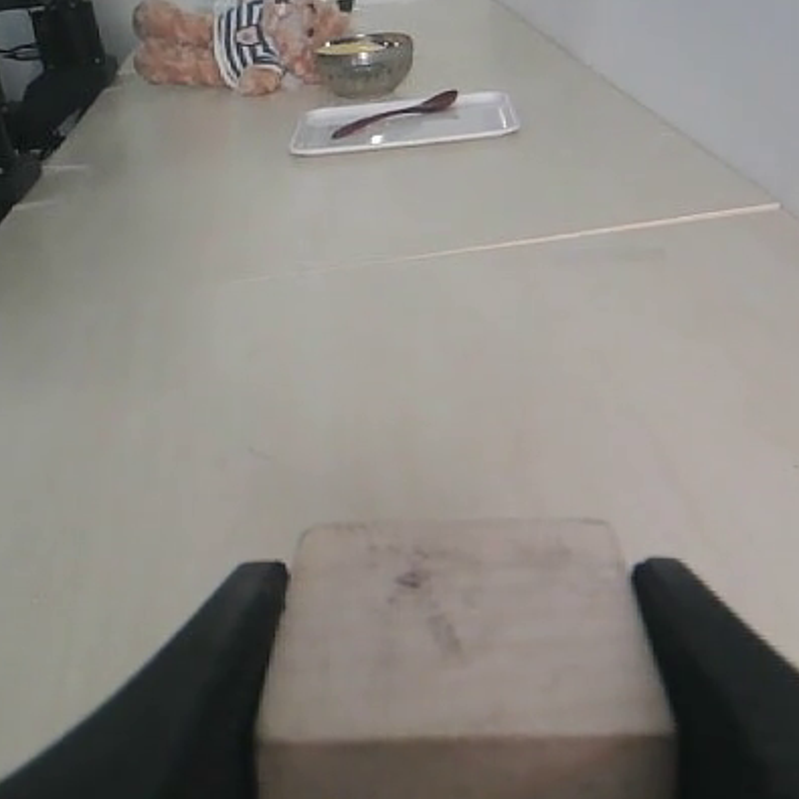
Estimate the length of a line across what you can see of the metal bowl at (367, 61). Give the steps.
Physical size ~ 13.4 cm
Opposite edges: (316, 65), (411, 65)
Size in pixels = 411 - 316 = 95 px
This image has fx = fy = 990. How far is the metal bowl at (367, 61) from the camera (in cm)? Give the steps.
Distance from the camera = focal length * physical size / size in pixels = 990 * 13.4 / 95 = 139.6 cm
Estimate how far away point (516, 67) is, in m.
1.45
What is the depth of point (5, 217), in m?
1.11
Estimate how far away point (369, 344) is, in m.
0.70
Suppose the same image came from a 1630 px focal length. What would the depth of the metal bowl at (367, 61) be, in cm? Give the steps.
Distance from the camera = focal length * physical size / size in pixels = 1630 * 13.4 / 95 = 229.9 cm
